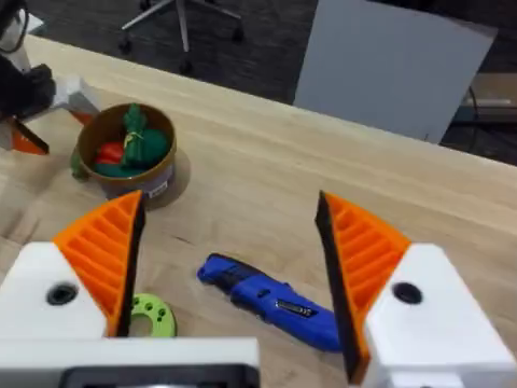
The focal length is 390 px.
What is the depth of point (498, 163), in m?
0.66
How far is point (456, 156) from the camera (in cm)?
67.1
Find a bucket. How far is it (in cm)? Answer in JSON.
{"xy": [127, 151], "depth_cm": 55.1}
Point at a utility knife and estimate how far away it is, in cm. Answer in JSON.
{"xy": [270, 302], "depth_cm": 49.6}
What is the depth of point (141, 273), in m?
0.56
